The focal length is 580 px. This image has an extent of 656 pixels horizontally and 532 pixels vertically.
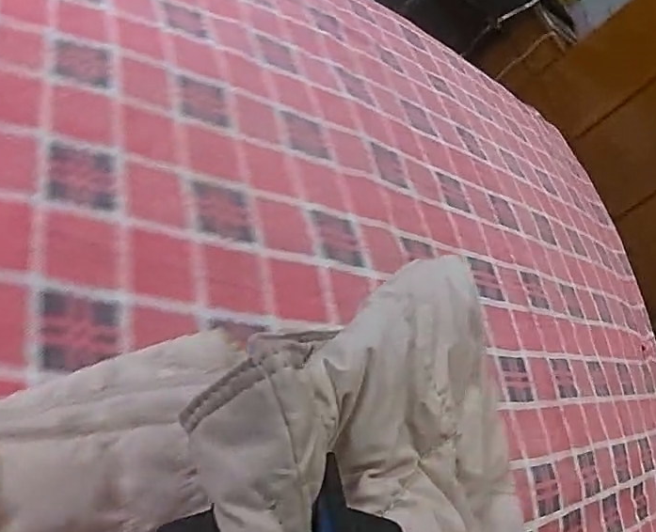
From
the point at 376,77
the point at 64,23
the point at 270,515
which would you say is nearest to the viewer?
the point at 270,515

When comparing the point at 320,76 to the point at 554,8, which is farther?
the point at 554,8

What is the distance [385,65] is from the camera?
23.71 inches

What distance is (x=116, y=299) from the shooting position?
10.20 inches

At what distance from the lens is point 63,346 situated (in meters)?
0.230

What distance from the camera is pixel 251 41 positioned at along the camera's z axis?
452 millimetres

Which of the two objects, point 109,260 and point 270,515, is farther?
point 109,260

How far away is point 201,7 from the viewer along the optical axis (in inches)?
17.30

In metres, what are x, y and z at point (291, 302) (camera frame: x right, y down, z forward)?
(-0.021, 0.020, 0.327)

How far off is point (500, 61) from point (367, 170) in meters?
2.179

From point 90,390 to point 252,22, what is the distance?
0.372 m

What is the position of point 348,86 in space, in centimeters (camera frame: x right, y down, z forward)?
(2.1, -16.4, 51.3)

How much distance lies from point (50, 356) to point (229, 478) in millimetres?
162

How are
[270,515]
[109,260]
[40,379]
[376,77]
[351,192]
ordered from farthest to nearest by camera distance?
1. [376,77]
2. [351,192]
3. [109,260]
4. [40,379]
5. [270,515]

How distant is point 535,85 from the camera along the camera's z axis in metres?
2.193

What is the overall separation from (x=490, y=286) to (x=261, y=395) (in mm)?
410

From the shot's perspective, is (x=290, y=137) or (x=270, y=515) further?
(x=290, y=137)

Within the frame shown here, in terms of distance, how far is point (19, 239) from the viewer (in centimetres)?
24.2

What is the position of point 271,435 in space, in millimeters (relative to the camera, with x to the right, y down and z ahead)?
(-10, 31, 101)

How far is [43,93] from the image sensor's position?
0.959ft

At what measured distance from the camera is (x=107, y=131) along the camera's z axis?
0.307 meters

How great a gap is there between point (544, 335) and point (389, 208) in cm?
20.1

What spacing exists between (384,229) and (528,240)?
0.830 feet
